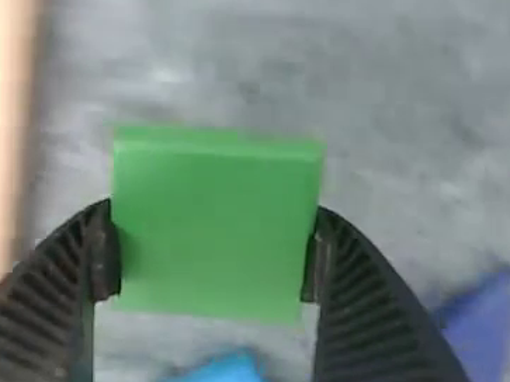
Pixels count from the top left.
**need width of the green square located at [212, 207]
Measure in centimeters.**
3.7

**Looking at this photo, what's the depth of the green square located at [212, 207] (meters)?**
0.120

